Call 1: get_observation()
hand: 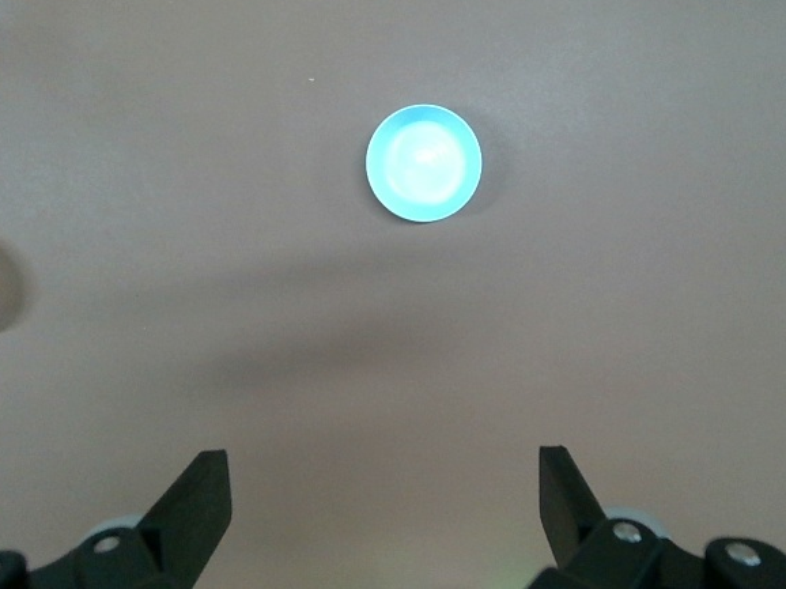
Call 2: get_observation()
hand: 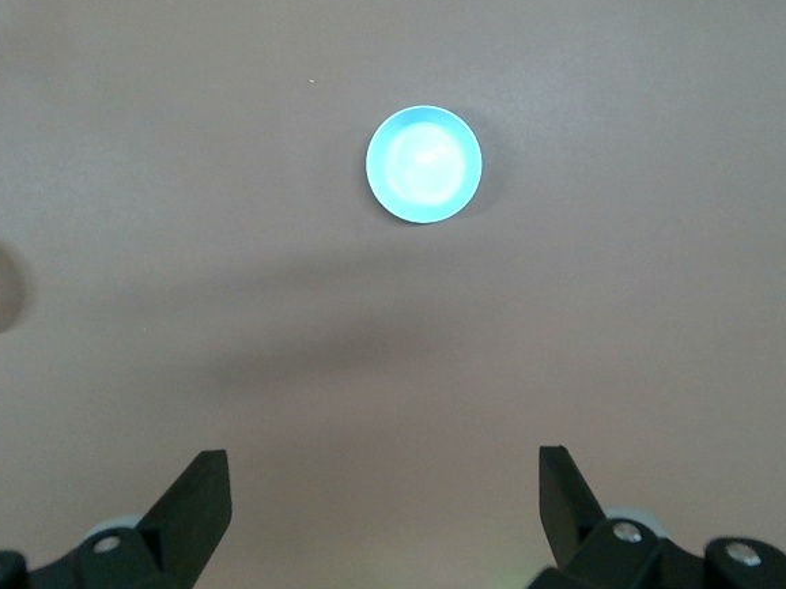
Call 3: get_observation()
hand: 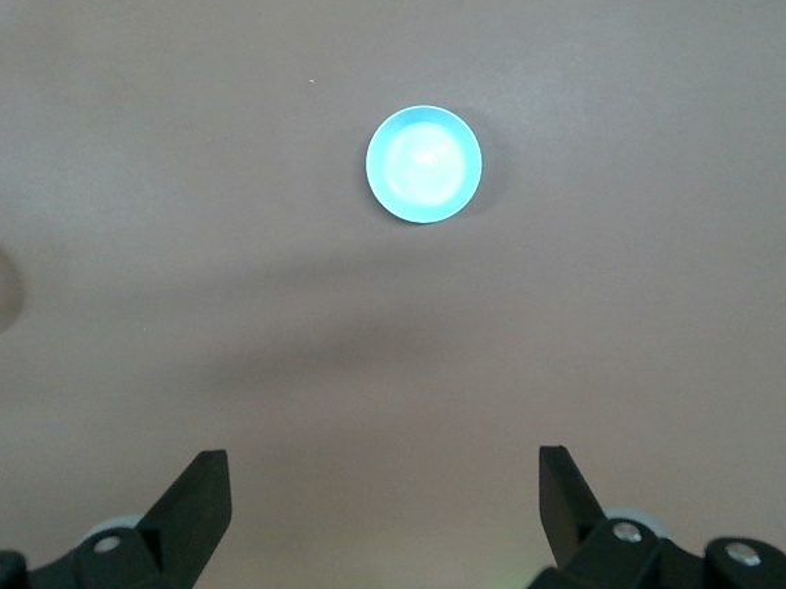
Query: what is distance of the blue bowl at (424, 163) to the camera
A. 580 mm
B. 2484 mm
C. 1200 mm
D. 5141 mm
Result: A
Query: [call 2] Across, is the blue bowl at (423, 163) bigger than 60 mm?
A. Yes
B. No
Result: A
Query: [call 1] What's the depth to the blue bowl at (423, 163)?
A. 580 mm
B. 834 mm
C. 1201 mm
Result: A
